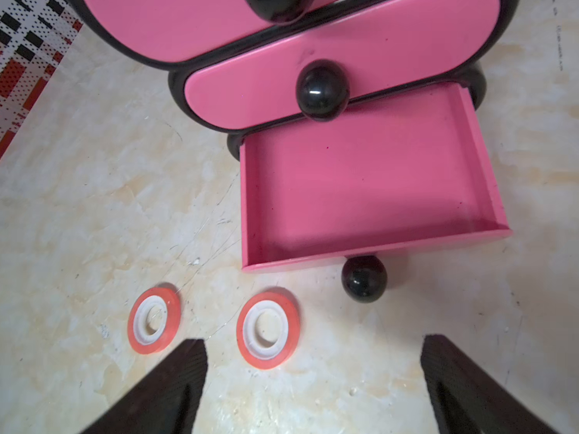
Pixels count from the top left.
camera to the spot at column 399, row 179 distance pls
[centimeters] Around 20 centimeters
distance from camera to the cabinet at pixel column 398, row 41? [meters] Around 0.13 meters
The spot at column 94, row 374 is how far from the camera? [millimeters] Around 272 millimeters
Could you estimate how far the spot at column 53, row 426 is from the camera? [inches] Around 11 inches
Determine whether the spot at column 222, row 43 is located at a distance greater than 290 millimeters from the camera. No
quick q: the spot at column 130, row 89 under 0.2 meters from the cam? No
